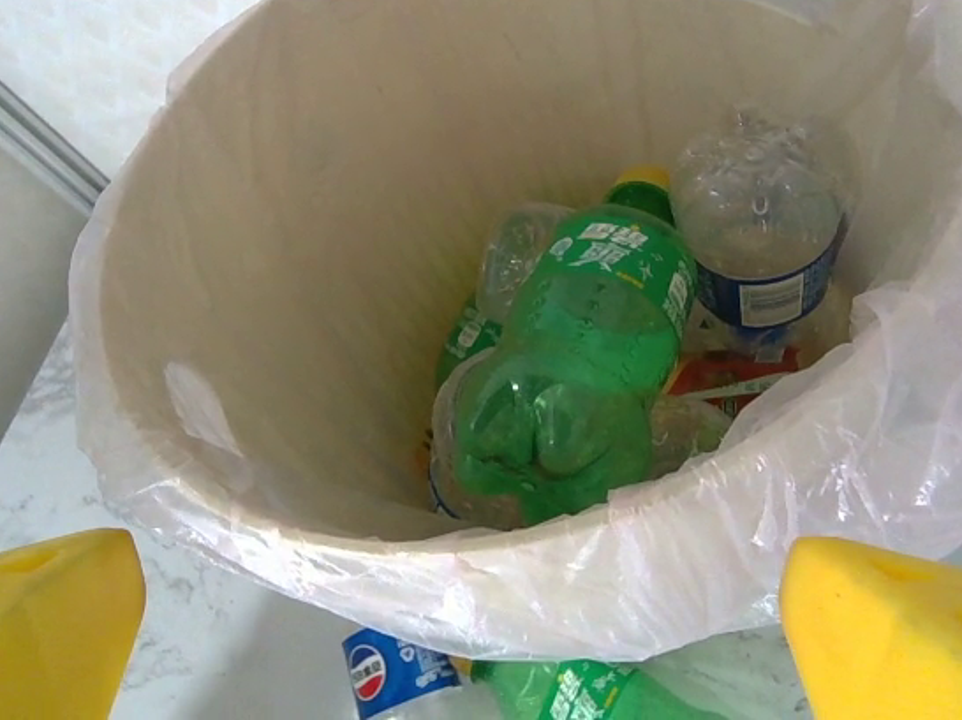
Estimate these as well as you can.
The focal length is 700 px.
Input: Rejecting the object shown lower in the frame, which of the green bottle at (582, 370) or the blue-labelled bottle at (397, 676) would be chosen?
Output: The green bottle.
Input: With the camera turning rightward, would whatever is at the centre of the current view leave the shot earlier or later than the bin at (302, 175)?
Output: Later.
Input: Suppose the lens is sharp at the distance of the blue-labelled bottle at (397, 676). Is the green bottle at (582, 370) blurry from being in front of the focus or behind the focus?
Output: In front of the focus.
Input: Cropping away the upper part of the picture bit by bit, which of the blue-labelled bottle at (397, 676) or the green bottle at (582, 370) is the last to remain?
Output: The blue-labelled bottle.
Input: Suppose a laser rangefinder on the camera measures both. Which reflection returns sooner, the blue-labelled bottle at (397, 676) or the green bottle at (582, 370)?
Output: The green bottle.
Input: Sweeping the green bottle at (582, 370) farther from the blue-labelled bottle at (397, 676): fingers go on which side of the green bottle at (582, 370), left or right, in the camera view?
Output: Left.
